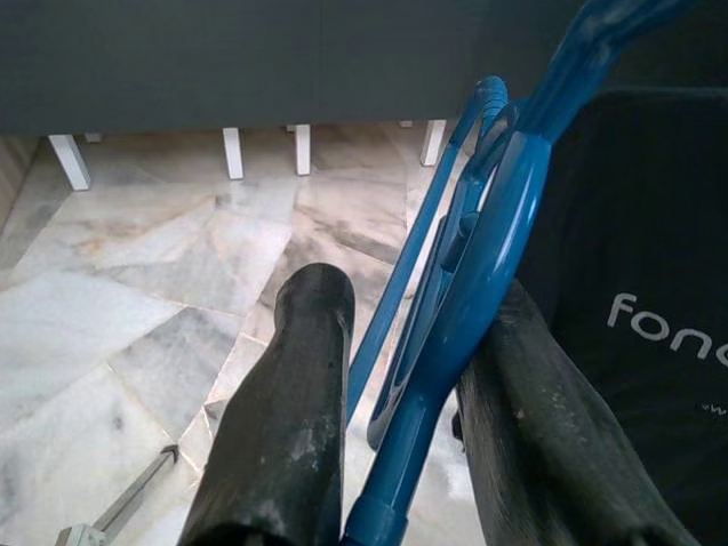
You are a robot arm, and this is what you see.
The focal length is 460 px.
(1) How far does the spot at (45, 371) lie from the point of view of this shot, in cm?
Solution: 81.6 centimetres.
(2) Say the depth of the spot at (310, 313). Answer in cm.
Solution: 7.8 centimetres.
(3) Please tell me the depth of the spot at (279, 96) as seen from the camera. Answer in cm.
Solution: 101.0 centimetres.
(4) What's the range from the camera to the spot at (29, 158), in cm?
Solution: 116.6 centimetres.
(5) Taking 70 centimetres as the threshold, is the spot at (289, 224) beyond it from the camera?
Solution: Yes.
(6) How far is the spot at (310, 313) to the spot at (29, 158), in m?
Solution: 1.409 metres.
